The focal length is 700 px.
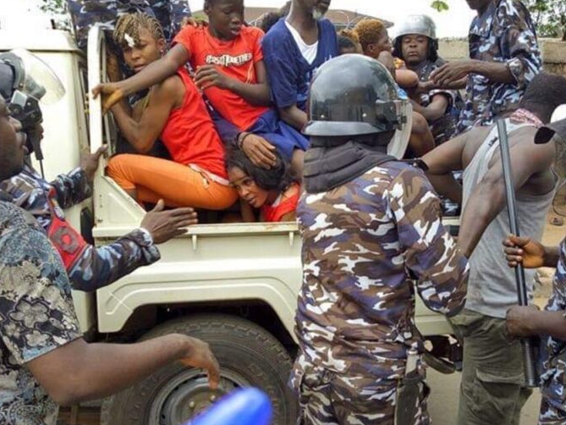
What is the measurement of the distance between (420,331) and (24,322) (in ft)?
7.00

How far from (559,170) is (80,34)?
7.81 feet

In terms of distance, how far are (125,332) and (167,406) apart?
0.40 metres

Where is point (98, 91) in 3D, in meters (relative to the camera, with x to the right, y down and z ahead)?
(-0.81, -0.53, 3.13)

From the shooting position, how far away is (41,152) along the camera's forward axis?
277cm

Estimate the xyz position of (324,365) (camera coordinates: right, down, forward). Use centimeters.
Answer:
(14, 51, 230)

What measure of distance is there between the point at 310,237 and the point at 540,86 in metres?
1.40

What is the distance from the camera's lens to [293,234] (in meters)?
3.09

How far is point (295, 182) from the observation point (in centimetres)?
338

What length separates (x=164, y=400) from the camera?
3.20m

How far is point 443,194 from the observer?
350 centimetres

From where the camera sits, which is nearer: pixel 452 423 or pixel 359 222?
pixel 359 222

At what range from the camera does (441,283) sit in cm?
221

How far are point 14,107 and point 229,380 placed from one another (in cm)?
150

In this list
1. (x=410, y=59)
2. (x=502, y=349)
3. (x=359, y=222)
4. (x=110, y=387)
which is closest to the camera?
(x=110, y=387)

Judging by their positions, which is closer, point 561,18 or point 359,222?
point 359,222

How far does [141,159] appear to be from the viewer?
10.5 feet

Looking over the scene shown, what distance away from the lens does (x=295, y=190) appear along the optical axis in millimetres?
3345

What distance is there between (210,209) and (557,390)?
1820 millimetres

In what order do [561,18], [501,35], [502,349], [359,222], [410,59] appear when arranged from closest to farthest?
[359,222], [502,349], [501,35], [410,59], [561,18]

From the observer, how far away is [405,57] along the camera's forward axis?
4478mm

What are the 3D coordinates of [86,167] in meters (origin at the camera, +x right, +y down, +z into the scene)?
(-0.83, -0.19, 3.02)

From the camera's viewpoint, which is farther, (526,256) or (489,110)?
(489,110)
